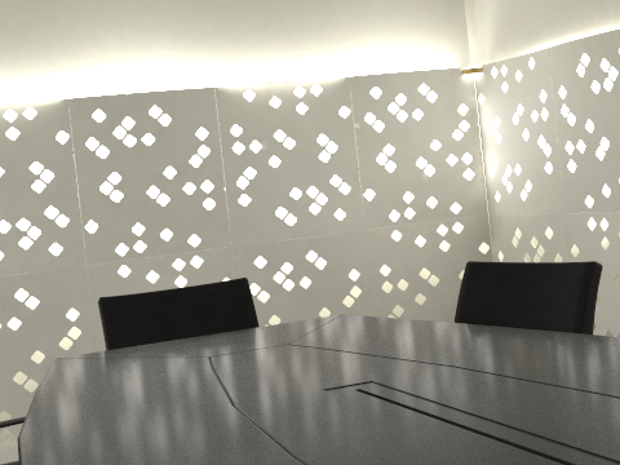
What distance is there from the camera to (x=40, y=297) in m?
4.37

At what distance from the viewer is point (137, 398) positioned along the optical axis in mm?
2036

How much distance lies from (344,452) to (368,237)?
340 centimetres

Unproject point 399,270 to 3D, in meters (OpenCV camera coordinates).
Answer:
(0.38, 0.16, 4.94)

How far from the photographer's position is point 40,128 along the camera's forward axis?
14.4 feet

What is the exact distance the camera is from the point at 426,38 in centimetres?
512

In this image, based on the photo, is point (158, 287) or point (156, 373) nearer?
point (156, 373)

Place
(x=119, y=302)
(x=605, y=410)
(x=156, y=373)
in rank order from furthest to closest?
1. (x=119, y=302)
2. (x=156, y=373)
3. (x=605, y=410)

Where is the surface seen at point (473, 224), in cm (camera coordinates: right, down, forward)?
(72, -4, 506)

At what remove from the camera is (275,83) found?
15.6 ft

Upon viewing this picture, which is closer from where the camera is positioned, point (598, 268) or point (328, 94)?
point (598, 268)

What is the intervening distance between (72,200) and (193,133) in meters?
0.55

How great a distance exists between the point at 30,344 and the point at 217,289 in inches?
60.2

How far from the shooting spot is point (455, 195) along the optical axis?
5031 mm

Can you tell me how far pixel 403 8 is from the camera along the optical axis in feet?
16.7

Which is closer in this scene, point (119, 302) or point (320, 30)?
point (119, 302)

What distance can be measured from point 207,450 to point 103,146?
3.16 meters

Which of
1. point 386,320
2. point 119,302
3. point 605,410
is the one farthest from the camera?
point 119,302

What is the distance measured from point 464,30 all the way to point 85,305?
211 centimetres

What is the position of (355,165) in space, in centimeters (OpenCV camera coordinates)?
(19, -28, 485)

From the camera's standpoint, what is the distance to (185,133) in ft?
15.0

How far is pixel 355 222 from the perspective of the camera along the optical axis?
485 cm

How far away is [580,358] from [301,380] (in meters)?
0.49
